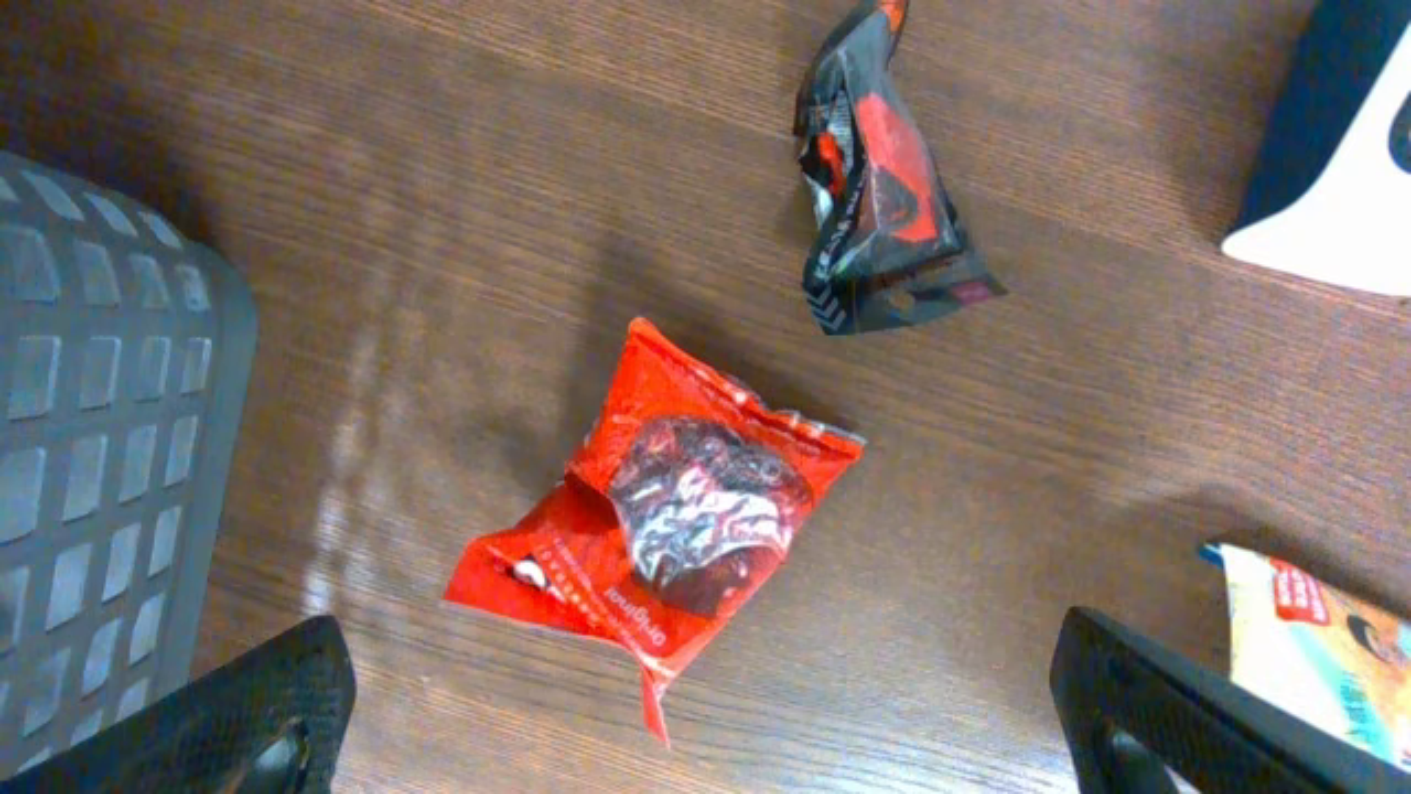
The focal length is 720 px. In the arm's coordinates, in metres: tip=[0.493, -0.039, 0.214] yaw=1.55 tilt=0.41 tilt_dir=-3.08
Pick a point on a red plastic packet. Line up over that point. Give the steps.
Red plastic packet: at (649, 543)
Where the gripper would land: (720, 461)
Gap right in the image ≈ -0.028 m
Gap up in the image ≈ -0.034 m
Image right, in the arm's axes = (cos(yaw), sin(yaw)) = (cos(1.55), sin(1.55)) = (0.021, 1.000)
Image up, in the arm's axes = (-sin(yaw), cos(yaw)) = (-1.000, 0.021)
Move = gap right × image right + gap up × image up = -0.028 × (0.021, 1.000) + (-0.034) × (-1.000, 0.021) = (0.033, -0.029) m
Target = tip + move = (0.493, -0.039) + (0.033, -0.029) = (0.526, -0.068) m
Distance to move = √(0.033² + (-0.029)²) = 0.044 m
Lined up before moving (within 0.02 m)? 0.044 ≥ 0.02, so no
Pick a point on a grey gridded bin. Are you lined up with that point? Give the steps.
Grey gridded bin: at (124, 305)
Where the gripper would land: (720, 461)
Gap right in the image ≈ -0.191 m
Gap up in the image ≈ 0.055 m
Image right, in the arm's axes = (cos(yaw), sin(yaw)) = (cos(1.55), sin(1.55)) = (0.021, 1.000)
Image up, in the arm's axes = (-sin(yaw), cos(yaw)) = (-1.000, 0.021)
Move = gap right × image right + gap up × image up = -0.191 × (0.021, 1.000) + 0.055 × (-1.000, 0.021) = (-0.059, -0.190) m
Target = tip + move = (0.493, -0.039) + (-0.059, -0.190) = (0.434, -0.229) m
Distance to move = √((-0.059)² + (-0.190)²) = 0.199 m
Lined up (within 0.02 m)? 0.199 ≥ 0.02, so no
